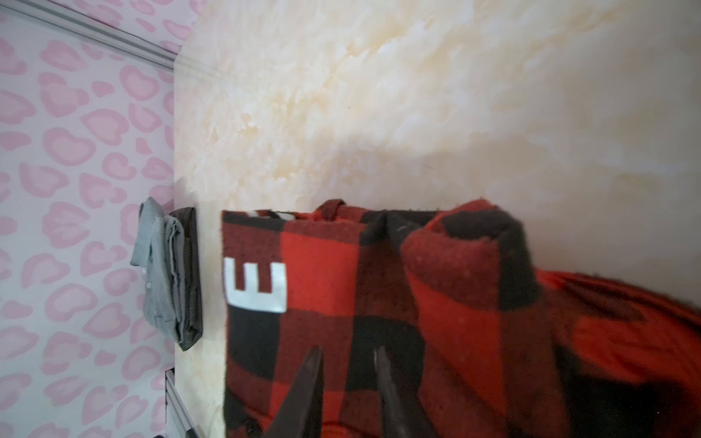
Quick one: depth of point (385, 411)?
A. 4.2 cm
B. 7.9 cm
B
please estimate depth for point (347, 167)
A. 18.7 cm
B. 35.6 cm
A
please estimate depth for point (630, 91)
A. 16.7 cm
B. 4.7 cm
C. 8.9 cm
D. 2.5 cm
C
What's the camera depth reading for point (492, 183)?
A. 11.9 cm
B. 6.5 cm
A
How far does the camera sit from point (105, 59)?
A. 54.1 cm
B. 97.5 cm
A
Point (214, 316) or point (383, 285), farther from camera?
A. point (214, 316)
B. point (383, 285)
A
How far off is point (105, 59) from point (385, 411)?
A. 39.9 cm
B. 19.5 cm
C. 81.5 cm
C
